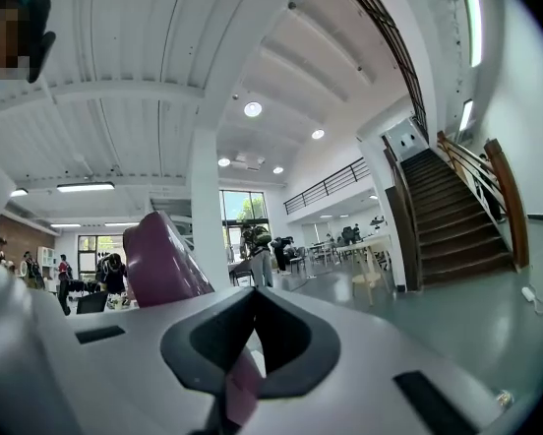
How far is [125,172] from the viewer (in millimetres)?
1994

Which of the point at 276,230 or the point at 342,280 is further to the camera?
the point at 276,230

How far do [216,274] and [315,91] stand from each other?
6.729m

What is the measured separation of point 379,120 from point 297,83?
3.534 meters

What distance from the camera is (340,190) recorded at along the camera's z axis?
613.1 centimetres

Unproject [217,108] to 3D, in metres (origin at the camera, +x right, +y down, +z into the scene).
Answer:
(-0.556, -1.168, 1.311)

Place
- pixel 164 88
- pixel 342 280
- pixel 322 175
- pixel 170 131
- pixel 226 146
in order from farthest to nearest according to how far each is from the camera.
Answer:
pixel 322 175 > pixel 226 146 > pixel 342 280 > pixel 170 131 > pixel 164 88

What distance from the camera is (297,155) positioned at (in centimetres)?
800.6

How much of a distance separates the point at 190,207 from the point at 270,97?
5.212 m

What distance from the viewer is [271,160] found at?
25.258ft

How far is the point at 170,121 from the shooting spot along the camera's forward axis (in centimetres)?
147.4

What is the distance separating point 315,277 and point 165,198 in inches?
146.26

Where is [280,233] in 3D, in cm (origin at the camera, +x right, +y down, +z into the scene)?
(51.9, 89.4, 816.7)

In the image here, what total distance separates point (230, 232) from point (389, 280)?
651.2cm

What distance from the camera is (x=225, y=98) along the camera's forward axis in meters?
1.219

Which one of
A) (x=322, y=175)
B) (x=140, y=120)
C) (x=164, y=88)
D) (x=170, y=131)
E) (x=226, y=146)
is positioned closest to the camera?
(x=164, y=88)

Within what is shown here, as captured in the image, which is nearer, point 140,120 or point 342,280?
point 140,120

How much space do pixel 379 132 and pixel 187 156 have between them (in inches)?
270.35

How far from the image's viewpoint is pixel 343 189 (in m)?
6.017

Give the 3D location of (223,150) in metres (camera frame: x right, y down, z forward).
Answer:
(-2.121, -3.051, 6.129)

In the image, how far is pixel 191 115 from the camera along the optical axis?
4.960 feet

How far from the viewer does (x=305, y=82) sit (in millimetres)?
4215
